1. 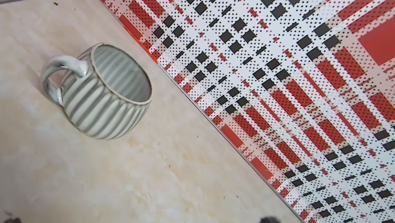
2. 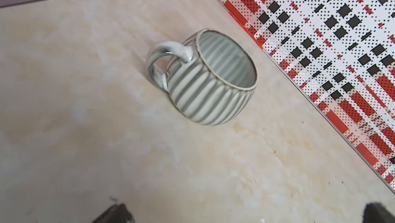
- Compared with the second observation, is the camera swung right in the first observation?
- yes
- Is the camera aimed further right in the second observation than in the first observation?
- no
